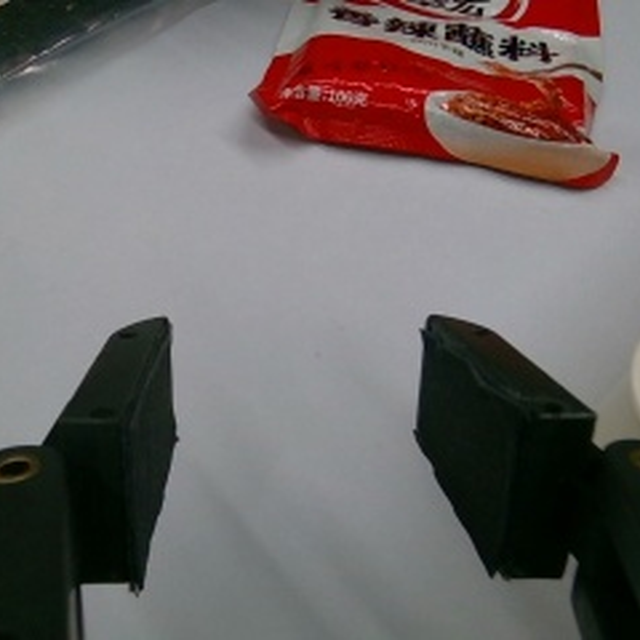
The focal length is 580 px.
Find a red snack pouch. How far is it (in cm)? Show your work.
Location: (438, 78)
Edge pixels: (254, 94), (598, 94)
Span in the image = 598 - 254 = 344 px
True span ~ 15.3 cm
Distance from the camera = focal length * true span / span in the image = 580 * 15.3 / 344 = 25.8 cm
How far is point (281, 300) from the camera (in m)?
0.20
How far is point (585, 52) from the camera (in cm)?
27.5
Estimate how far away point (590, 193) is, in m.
0.23
